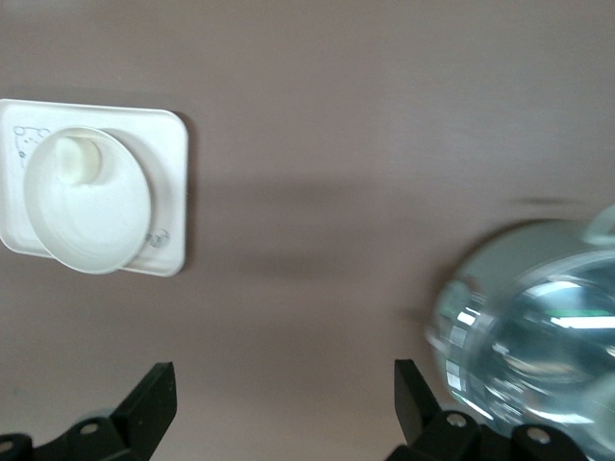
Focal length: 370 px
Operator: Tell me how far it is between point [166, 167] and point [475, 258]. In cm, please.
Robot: 39.8 centimetres
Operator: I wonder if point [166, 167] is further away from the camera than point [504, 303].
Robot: yes
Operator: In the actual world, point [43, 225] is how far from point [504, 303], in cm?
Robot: 60.3 centimetres
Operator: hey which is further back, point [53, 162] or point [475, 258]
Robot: point [53, 162]
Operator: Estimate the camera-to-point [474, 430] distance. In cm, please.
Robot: 9.9 centimetres
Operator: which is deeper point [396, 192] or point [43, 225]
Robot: point [43, 225]
